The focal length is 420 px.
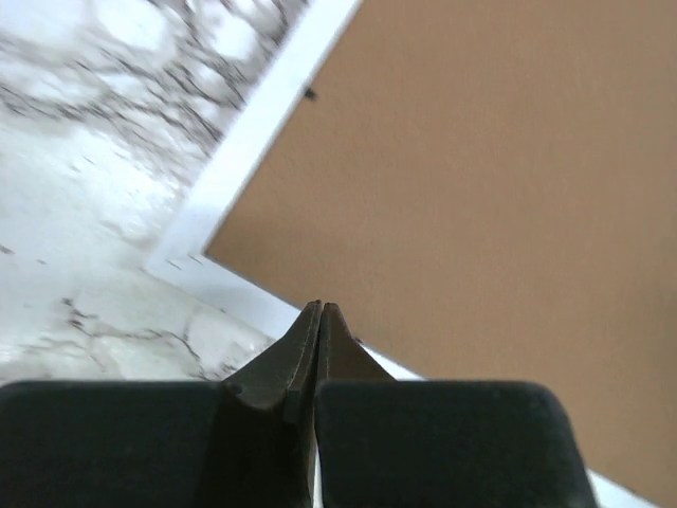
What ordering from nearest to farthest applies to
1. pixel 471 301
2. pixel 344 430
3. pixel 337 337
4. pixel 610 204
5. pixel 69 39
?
pixel 344 430, pixel 337 337, pixel 69 39, pixel 471 301, pixel 610 204

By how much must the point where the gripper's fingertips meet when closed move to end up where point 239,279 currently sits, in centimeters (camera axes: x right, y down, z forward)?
(-4.5, -0.8, 6.1)

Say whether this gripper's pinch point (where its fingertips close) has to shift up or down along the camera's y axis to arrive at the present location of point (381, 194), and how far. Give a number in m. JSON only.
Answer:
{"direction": "up", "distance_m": 0.053}

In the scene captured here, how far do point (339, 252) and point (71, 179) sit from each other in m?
0.126

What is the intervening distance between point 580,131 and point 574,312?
113 mm

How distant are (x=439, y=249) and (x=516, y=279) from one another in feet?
0.177

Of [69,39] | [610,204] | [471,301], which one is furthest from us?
[610,204]

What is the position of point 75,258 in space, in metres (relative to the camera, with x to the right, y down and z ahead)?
(-0.120, 0.000, 0.185)

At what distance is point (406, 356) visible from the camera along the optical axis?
0.735 feet

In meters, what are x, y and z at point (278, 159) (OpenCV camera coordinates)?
(-0.031, -0.048, 0.200)

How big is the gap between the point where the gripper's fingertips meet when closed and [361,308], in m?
0.069

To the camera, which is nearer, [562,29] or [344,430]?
[344,430]

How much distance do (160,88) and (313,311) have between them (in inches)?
5.31

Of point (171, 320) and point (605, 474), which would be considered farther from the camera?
point (605, 474)

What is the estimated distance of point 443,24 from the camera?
218 millimetres

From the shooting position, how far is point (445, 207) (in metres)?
0.229

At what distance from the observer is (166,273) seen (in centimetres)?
19.9

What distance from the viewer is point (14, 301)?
17.9cm

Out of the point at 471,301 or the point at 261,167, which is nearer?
the point at 261,167

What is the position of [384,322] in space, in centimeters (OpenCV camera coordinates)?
(2.3, 3.4, 22.2)

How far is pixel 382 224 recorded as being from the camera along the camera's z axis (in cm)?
21.9

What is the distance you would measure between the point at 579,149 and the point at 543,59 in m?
0.058

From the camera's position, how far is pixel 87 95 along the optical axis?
0.182 meters

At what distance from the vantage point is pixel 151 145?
0.629 feet

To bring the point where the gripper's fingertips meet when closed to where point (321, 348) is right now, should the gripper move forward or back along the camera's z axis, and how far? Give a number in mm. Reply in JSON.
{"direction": "back", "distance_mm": 48}

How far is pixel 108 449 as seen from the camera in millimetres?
30

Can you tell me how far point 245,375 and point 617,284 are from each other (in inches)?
10.97
